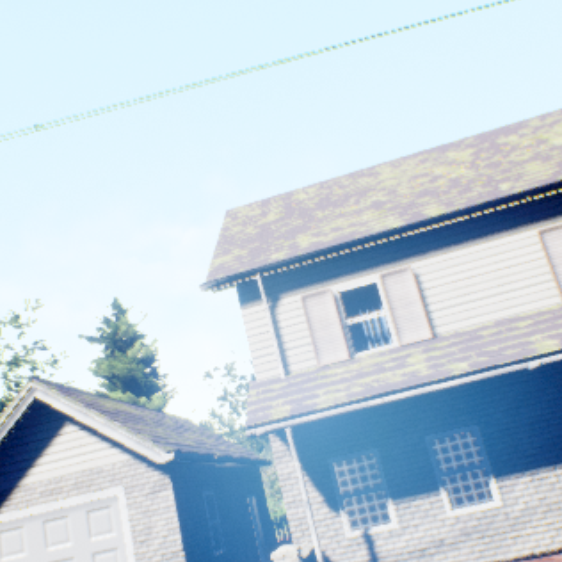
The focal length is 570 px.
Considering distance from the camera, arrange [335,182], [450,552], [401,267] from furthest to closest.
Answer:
1. [335,182]
2. [401,267]
3. [450,552]

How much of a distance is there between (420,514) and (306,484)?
2306 millimetres

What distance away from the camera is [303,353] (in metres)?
12.2

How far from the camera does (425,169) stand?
16.6m

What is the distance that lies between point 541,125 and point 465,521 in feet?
39.3

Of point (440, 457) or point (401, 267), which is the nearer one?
point (440, 457)

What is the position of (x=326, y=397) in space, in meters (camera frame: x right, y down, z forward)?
(0.87, 2.30, 10.82)

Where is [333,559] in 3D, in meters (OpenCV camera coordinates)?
(1.05, 5.57, 10.75)

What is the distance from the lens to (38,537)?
11.8 m

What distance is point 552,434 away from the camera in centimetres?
1093

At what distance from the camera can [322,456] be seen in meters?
11.4

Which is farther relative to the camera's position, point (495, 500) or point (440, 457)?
point (440, 457)

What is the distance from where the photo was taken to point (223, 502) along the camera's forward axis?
15116 mm

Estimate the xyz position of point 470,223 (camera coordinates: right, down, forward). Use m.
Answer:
(4.02, -1.14, 12.57)

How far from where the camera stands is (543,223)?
12.3 metres

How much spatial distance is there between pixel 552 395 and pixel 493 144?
8.37m

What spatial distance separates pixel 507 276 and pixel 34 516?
37.8ft

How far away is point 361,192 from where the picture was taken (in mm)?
16267

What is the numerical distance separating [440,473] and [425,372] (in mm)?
2123

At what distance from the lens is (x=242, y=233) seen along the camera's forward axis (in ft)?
52.2

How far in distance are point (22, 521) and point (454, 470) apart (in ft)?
31.0

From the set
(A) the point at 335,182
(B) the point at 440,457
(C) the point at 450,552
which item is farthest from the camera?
(A) the point at 335,182

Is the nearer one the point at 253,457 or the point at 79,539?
the point at 79,539
